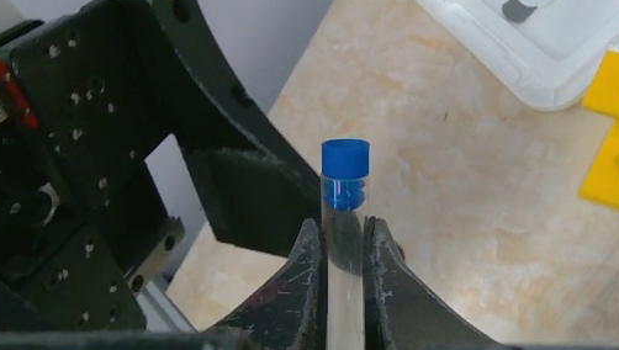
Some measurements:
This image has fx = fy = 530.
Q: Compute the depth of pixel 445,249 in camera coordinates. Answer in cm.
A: It's 43.5 cm away.
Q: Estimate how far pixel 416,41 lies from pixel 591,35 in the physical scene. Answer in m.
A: roughly 0.166 m
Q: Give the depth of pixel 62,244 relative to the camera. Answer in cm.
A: Roughly 15.8 cm from the viewpoint.
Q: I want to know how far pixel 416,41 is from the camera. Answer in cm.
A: 51.7 cm or so.
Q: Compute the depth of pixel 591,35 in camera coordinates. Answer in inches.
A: I'd estimate 15.9 in.
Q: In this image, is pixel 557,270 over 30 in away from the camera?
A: No
